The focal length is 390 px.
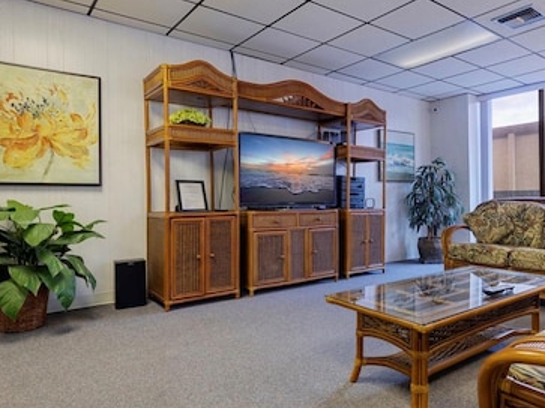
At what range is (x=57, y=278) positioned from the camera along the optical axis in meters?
3.15

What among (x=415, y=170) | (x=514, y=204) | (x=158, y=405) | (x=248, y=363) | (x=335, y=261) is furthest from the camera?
(x=415, y=170)

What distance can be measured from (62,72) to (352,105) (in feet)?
9.42

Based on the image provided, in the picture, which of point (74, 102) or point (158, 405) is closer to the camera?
point (158, 405)

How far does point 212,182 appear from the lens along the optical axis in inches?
172

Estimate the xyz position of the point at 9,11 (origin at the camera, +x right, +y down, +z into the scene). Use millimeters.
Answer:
(-2016, -1536, 3583)

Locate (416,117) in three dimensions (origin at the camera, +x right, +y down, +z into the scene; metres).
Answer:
(2.34, -1.39, 5.98)

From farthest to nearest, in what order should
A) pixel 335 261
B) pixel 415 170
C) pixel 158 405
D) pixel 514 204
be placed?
pixel 415 170 > pixel 335 261 > pixel 514 204 > pixel 158 405

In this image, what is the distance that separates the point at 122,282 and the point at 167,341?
109 centimetres

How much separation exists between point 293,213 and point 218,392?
2.41 metres

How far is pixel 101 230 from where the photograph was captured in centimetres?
393

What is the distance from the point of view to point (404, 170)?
5.82 metres

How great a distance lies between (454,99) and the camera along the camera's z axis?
18.7ft

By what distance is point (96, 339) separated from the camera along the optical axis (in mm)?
2943

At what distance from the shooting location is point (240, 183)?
409 centimetres

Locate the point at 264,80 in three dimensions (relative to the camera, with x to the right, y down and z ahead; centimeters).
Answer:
(-4, -145, 467)

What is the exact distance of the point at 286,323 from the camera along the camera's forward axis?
3.03 m

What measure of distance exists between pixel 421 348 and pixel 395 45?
10.8ft

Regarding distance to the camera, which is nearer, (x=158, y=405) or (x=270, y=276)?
(x=158, y=405)

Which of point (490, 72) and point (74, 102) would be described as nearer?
point (74, 102)

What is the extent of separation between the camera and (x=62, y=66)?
377 cm

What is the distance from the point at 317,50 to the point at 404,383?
136 inches

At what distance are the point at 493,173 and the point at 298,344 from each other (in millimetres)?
4668
